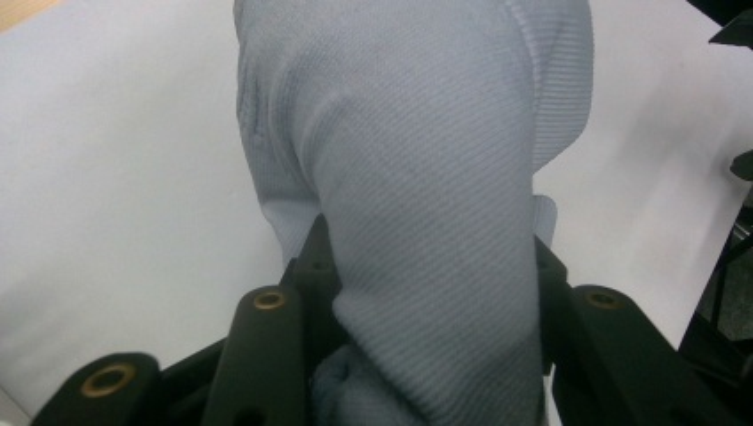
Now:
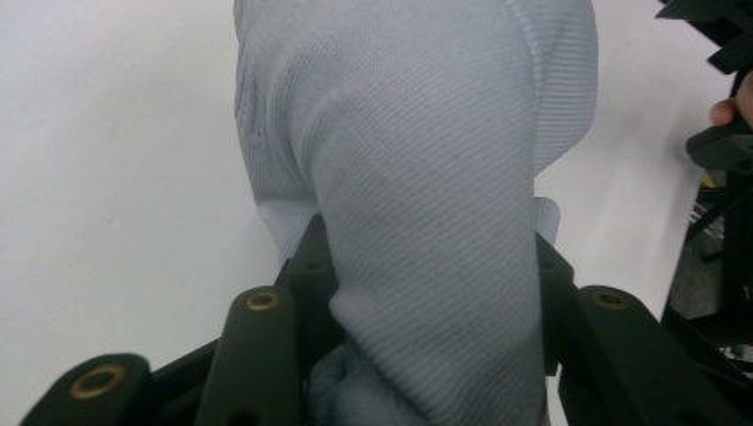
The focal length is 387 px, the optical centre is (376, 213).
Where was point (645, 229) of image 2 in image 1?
[683, 239]
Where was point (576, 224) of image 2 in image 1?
[614, 228]
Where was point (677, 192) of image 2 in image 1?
[720, 208]
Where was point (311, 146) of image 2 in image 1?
moved
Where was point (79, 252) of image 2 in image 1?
[205, 215]
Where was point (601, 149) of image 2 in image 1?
[645, 163]
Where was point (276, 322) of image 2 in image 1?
on the gripper
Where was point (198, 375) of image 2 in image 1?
on the gripper
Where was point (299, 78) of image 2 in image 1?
moved
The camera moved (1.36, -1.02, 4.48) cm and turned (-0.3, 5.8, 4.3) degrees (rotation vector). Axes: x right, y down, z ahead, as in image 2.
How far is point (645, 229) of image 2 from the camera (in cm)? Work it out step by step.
Same point in image 1: (683, 239)
Lens distortion: small
With the camera's turn undone = (683, 239) rotated by (0.3, -5.8, -4.3) degrees = (625, 215)
Disparity in x = 625 − 645 = -20 px
Pixels from centre = 625 − 376 = 249 px
Depth = (focal length × move right − pixels from centre × move ahead) ÷ disparity = (387 × 1.36 − 249 × 4.48) ÷ (-20) = (526.32 − 1115.52) ÷ (-20) = -589.2 ÷ (-20) = 29.5 cm
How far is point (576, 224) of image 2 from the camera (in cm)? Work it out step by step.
Same point in image 1: (614, 228)
Lens distortion: small
With the camera's turn undone = (614, 228) rotated by (0.3, -5.8, -4.3) degrees = (563, 210)
Disparity in y = 210 − 224 = -14 px
Pixels from centre = 210 − 213 = -3 px
Depth = (focal length × move down − pixels from centre × move ahead) ÷ disparity = (387 × (-1.02) − (-3) × 4.48) ÷ (-14) = (-394.74 − (-13.44)) ÷ (-14) = -381.3 ÷ (-14) = 27.2 cm
